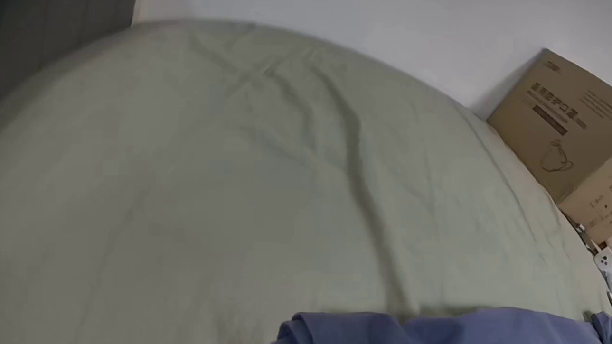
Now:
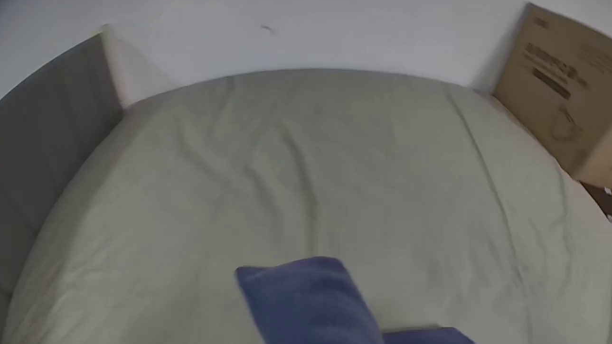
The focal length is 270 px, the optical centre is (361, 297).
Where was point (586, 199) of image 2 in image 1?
[569, 226]
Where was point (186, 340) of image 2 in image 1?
[137, 198]
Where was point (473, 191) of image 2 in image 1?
[491, 177]
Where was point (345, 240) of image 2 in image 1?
[388, 159]
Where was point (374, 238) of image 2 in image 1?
[417, 170]
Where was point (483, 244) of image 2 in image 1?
[510, 220]
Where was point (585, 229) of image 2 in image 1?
[573, 246]
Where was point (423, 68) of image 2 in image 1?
[434, 78]
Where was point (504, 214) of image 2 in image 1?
[518, 205]
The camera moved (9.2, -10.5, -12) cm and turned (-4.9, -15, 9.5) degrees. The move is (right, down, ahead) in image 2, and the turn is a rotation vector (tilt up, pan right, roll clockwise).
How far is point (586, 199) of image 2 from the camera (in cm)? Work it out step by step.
Same point in image 1: (569, 226)
Lens distortion: too large to triangulate
Estimated depth ≈ 58.3 cm
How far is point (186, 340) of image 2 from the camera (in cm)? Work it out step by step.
Same point in image 1: (137, 198)
Lens distortion: too large to triangulate
Estimated depth ≈ 27.6 cm
